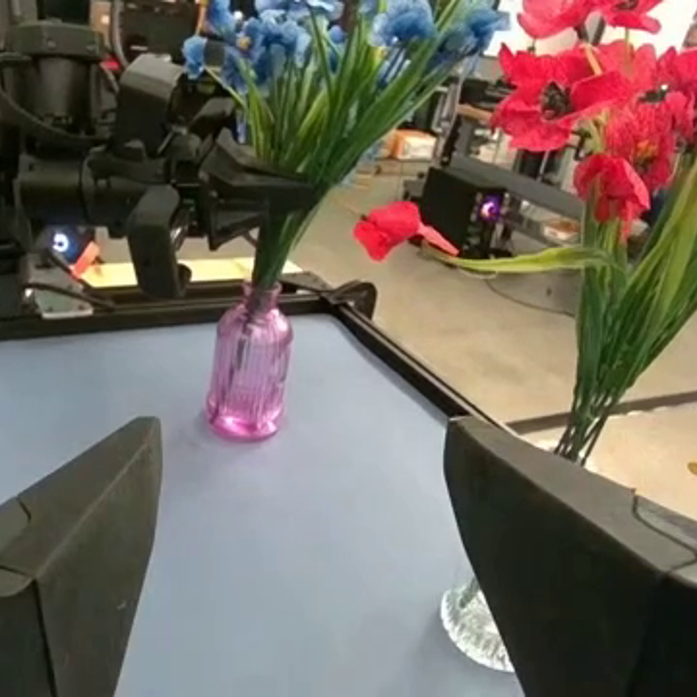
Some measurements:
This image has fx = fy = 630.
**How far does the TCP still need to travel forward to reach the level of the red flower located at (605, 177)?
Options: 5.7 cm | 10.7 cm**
10.7 cm

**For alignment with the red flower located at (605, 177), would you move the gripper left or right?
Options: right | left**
right

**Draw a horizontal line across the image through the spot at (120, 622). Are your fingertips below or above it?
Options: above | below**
above

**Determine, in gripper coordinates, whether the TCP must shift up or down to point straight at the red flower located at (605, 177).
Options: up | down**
up

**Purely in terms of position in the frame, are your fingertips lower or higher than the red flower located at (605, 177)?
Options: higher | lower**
lower

